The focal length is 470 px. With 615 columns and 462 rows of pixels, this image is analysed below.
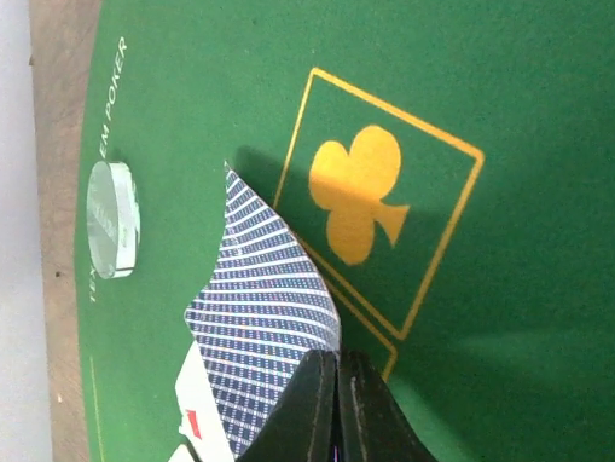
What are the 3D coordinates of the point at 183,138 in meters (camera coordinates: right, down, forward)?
(-0.048, -0.036, 0.182)

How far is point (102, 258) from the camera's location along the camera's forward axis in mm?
253

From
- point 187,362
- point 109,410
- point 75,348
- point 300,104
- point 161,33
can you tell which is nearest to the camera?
point 300,104

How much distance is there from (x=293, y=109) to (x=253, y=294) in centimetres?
5.3

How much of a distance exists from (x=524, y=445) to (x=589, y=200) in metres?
0.043

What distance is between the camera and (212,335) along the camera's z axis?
6.01 inches

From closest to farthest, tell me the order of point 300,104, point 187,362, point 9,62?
1. point 300,104
2. point 187,362
3. point 9,62

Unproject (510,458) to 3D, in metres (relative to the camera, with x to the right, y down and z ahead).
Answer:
(0.035, 0.040, 0.082)

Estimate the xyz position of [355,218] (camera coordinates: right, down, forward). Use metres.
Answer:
(0.011, -0.003, 0.108)

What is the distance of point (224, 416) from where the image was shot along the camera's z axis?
0.462ft

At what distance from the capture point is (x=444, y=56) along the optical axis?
86mm

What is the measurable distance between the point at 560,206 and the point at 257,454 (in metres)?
0.056

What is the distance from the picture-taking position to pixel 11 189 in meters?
0.509

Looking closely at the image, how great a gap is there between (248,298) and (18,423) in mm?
504

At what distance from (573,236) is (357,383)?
0.042 meters

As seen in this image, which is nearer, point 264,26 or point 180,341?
point 264,26

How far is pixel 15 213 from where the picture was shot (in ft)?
1.677

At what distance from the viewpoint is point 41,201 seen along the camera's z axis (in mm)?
451

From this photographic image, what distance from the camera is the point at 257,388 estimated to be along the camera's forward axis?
0.434 ft

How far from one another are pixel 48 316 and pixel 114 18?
0.314 meters

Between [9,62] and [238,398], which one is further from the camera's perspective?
[9,62]

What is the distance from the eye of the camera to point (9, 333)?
19.94 inches

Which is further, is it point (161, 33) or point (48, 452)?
point (48, 452)
